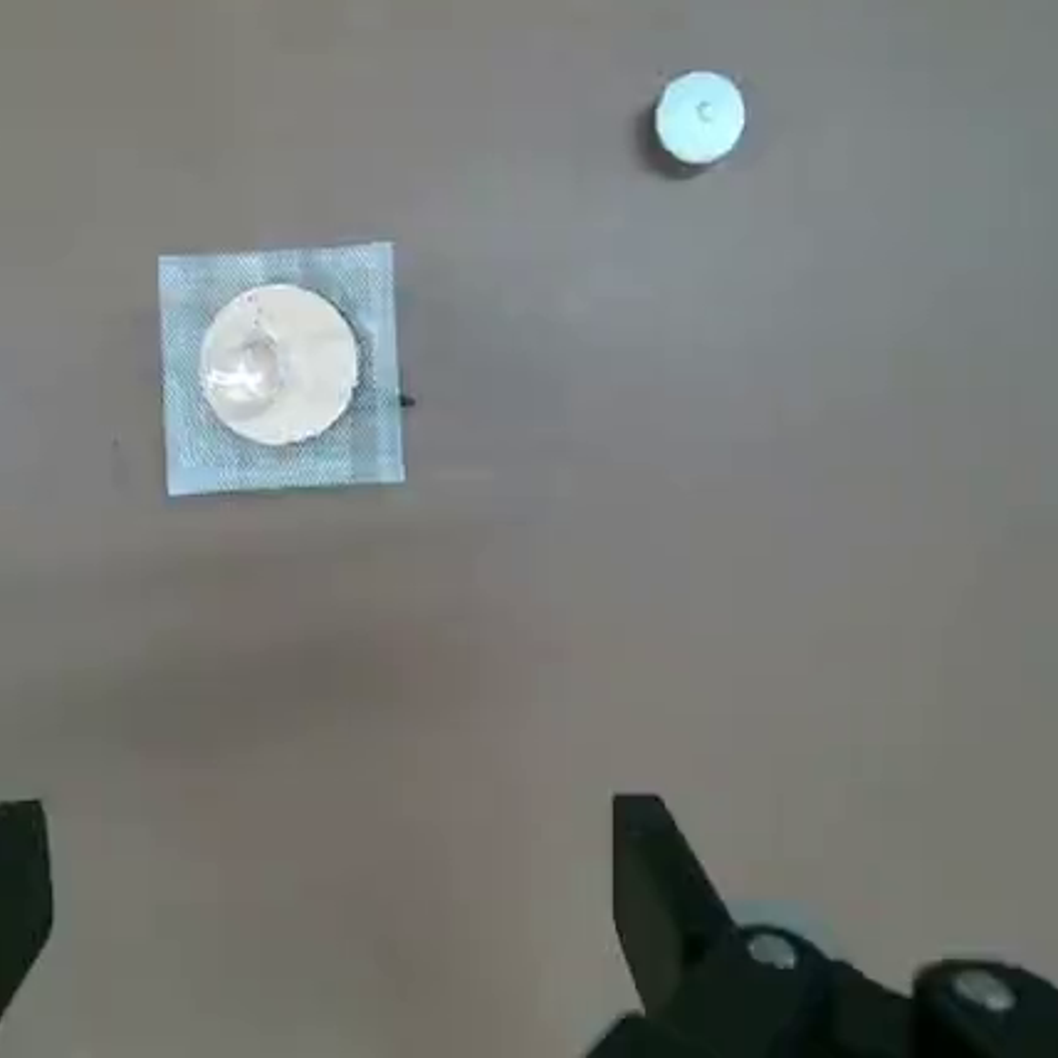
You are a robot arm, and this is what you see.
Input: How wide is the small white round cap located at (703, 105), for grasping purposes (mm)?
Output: 52 millimetres.
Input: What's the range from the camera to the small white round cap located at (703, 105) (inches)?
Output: 22.3 inches.
